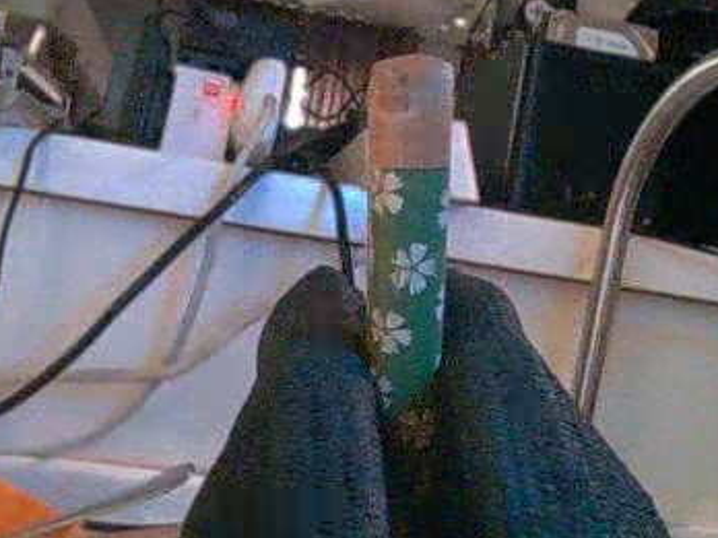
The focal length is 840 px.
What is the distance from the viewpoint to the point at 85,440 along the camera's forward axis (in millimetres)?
504

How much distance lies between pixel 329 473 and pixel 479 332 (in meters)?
0.024

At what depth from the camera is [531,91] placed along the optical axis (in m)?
0.638

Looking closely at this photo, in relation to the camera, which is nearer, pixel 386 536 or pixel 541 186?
pixel 386 536

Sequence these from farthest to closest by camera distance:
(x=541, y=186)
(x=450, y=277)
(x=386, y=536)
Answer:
(x=541, y=186) > (x=450, y=277) > (x=386, y=536)

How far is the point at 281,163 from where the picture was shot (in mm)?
504

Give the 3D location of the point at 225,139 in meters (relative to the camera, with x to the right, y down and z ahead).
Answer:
(-0.089, -0.086, 0.547)

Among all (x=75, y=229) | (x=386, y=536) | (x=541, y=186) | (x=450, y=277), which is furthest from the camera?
(x=541, y=186)

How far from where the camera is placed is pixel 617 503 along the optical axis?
0.213ft

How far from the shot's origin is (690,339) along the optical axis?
590 mm

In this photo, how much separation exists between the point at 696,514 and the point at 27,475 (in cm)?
45.8

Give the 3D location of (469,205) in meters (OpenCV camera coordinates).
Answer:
(0.068, -0.040, 0.519)

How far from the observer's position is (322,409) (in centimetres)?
7.0

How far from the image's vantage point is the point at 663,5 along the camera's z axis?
73.0 cm

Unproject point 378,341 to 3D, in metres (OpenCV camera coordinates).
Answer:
(0.002, 0.007, 0.077)

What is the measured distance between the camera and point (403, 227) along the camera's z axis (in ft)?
0.241

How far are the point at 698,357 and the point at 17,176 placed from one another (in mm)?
467

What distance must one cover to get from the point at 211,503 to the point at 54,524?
32.8 centimetres

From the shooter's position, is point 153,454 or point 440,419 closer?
point 440,419

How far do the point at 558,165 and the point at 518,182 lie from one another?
33 mm

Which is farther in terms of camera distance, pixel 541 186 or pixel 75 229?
pixel 541 186

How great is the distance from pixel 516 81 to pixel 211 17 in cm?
24.5

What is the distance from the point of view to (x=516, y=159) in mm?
637
